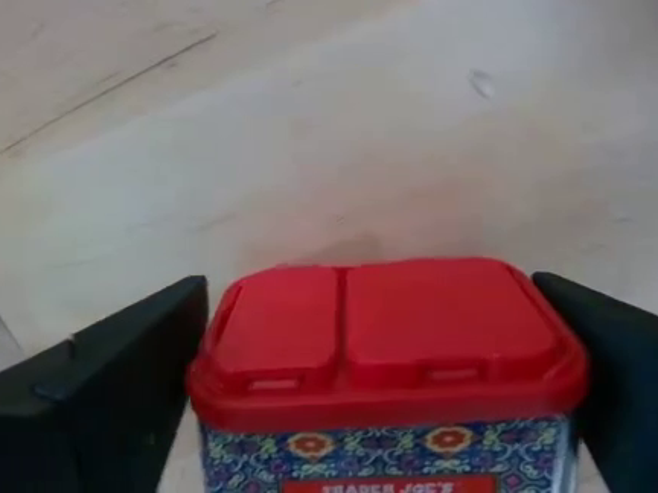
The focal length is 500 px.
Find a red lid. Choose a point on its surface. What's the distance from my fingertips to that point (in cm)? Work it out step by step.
Where the fingertips would meet: pixel (382, 302), depth ≈ 10.9 cm
Red lid: pixel (425, 341), depth ≈ 8.0 cm
Forward = object depth - fingertip depth = 8.0 - 10.9 = -2.9 cm
Right of the fingertips ≈ 0.4 cm
Down from the fingertips ≈ 0.2 cm
Total distance = √(forward² + right² + down²) = √((-2.9)² + 0.4² + 0.2²) = 2.9 cm
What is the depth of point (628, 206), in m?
0.112
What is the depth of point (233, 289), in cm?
10.3
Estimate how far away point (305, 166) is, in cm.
11.1
